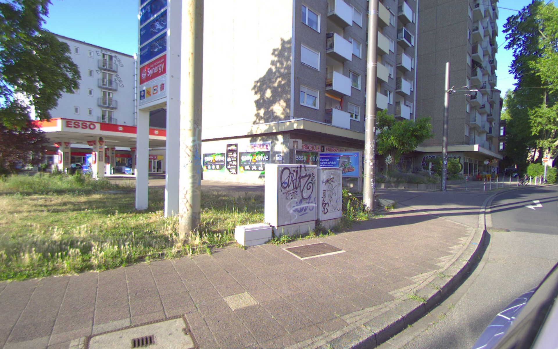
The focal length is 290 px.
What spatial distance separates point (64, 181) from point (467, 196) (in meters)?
19.9

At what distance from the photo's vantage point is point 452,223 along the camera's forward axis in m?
7.63

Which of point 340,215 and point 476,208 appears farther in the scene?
point 476,208

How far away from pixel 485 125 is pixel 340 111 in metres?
33.0

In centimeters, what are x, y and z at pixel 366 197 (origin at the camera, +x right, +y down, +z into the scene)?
(270, 75, 855)

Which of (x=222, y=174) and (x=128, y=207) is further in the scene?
(x=222, y=174)

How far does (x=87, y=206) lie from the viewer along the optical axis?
308 inches

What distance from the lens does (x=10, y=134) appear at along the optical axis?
12930 mm

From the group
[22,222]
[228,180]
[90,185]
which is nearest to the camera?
[22,222]

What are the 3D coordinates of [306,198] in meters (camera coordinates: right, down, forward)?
(0.63, 0.53, 5.85)

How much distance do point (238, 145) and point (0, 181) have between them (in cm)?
1397

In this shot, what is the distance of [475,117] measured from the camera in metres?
38.7

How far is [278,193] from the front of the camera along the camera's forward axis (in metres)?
5.34

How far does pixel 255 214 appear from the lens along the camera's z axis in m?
7.01

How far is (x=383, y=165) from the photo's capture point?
1225 inches

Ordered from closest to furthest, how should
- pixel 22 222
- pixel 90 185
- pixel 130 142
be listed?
pixel 22 222
pixel 90 185
pixel 130 142

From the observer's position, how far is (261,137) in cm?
2107

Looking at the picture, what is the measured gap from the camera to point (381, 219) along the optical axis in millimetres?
7743

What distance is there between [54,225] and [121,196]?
496cm

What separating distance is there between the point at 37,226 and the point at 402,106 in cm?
3347

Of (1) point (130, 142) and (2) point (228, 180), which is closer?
(2) point (228, 180)

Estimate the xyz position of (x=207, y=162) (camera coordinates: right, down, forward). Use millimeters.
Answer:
(-6163, -763, 26190)

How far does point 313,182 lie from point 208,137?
20444 mm
